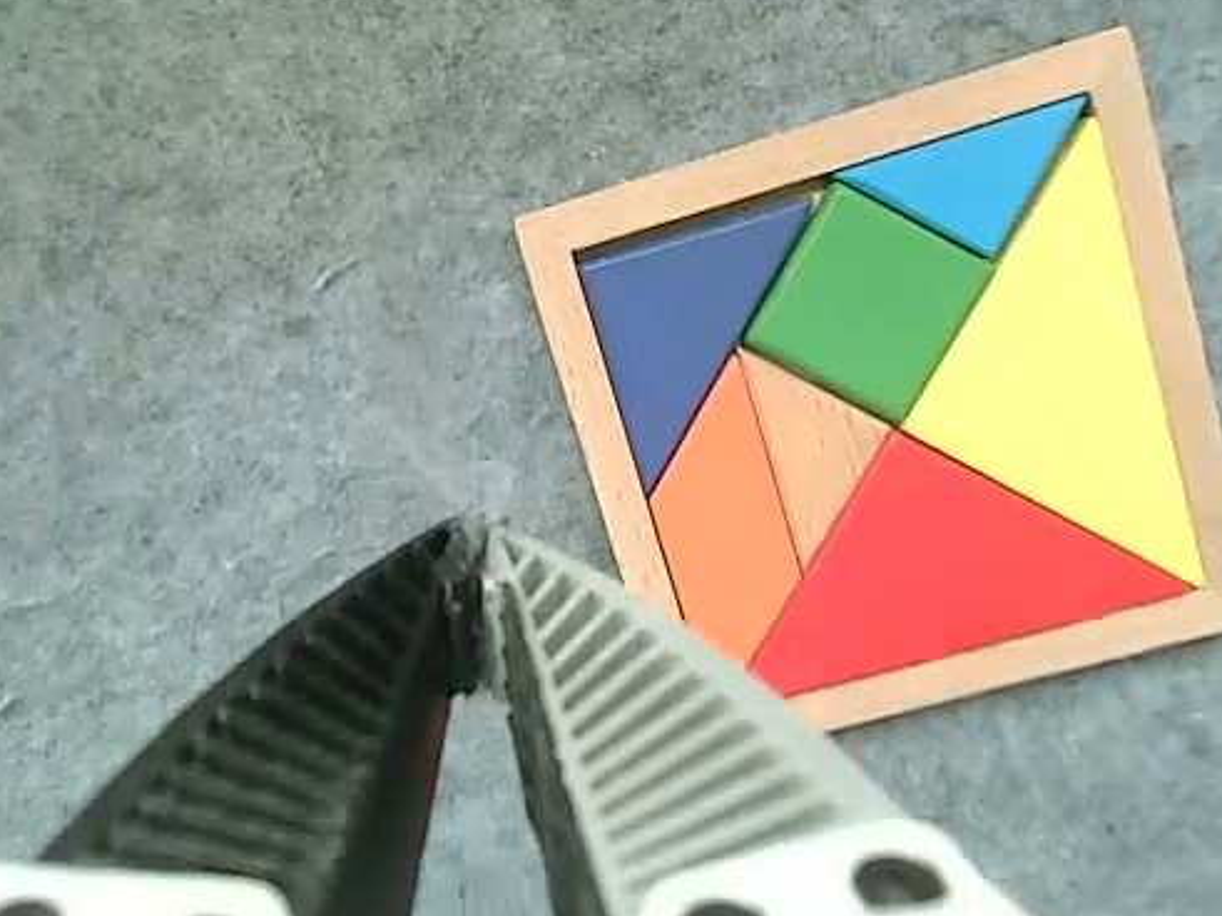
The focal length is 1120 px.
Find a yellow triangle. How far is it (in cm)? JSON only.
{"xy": [1046, 399], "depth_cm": 22.0}
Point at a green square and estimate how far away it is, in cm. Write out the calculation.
Location: (862, 312)
Edges: (823, 385), (911, 223)
Apparent size = sqrt((911 - 823)^2 + (385 - 223)^2) = 184 px
Physical size ≈ 3.5 cm
Depth = focal length * physical size / apparent size = 1120 * 3.5 / 184 = 21.3 cm
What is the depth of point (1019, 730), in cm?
24.0
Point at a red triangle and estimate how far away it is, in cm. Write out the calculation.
Location: (939, 561)
Edges: (925, 446), (976, 646)
Apparent size = sqrt((976 - 925)^2 + (646 - 446)^2) = 206 px
Physical size ≈ 4.3 cm
Depth = focal length * physical size / apparent size = 1120 * 4.3 / 206 = 23.4 cm
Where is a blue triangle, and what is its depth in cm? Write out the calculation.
Location: (675, 294)
Edges: (583, 261), (733, 348)
Apparent size = sqrt((733 - 583)^2 + (348 - 261)^2) = 173 px
Physical size ≈ 3.5 cm
Depth = focal length * physical size / apparent size = 1120 * 3.5 / 173 = 22.7 cm
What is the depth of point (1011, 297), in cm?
21.7
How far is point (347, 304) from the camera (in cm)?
23.3
